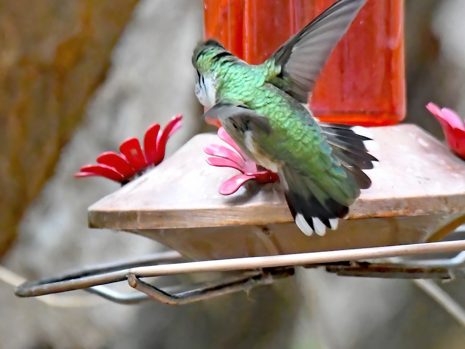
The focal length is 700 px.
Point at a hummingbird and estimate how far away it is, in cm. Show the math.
Pixel: (290, 117)
Opposite edges: (216, 40), (336, 227)
Span in pixels = √((336 - 216)² + (227 - 40)²) = 222 px
Real span ≈ 7.0 cm
Depth = focal length × real span / span in pixels = 700 × 7.0 / 222 = 22.1 cm
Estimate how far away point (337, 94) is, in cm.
26.6
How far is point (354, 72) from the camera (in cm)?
26.8
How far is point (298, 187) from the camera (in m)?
0.211
